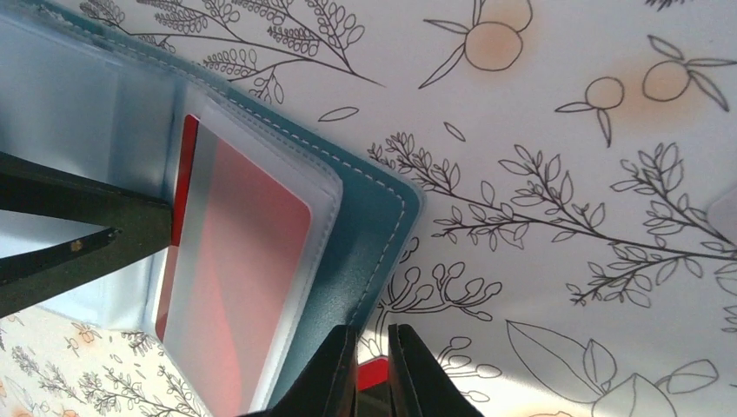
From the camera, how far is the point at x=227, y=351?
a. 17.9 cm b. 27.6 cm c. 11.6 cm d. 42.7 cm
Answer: c
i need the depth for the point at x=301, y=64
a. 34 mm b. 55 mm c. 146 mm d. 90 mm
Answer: d
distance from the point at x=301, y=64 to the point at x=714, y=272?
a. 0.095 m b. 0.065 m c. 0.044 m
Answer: a
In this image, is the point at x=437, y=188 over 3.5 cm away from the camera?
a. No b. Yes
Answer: b
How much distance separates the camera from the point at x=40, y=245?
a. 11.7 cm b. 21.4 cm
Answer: a
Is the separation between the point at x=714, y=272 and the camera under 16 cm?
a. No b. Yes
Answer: b
